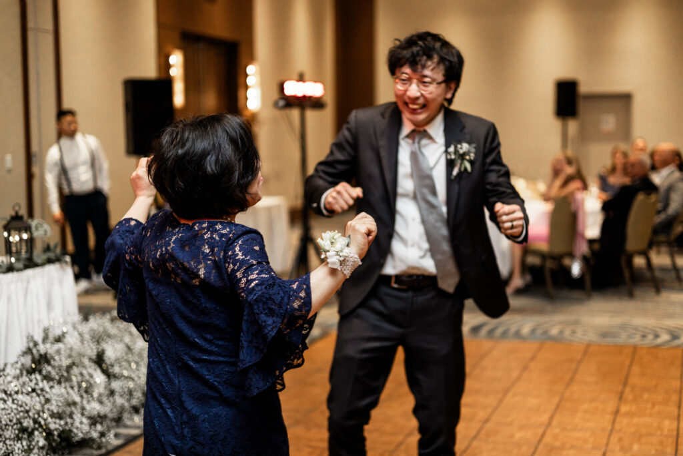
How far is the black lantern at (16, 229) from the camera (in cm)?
362.5
